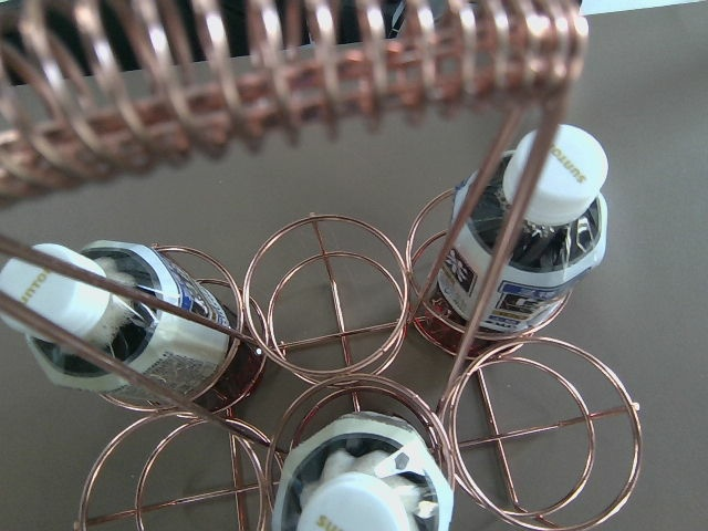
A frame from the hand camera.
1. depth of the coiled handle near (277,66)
0.063 m
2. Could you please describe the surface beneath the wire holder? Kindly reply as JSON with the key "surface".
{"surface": "a plain, flat, brownish-grey surface"}
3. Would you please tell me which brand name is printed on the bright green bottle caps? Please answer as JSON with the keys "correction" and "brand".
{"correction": "the bottle caps are white, not bright green", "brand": "Suntory"}
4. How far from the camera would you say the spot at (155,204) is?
0.418 m
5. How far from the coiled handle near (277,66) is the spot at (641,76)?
0.470 m
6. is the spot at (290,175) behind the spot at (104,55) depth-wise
yes
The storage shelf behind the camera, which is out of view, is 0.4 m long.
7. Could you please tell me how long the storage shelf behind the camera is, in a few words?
It is 0.4 m long.
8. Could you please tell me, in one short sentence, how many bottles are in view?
There are three bottles in view.
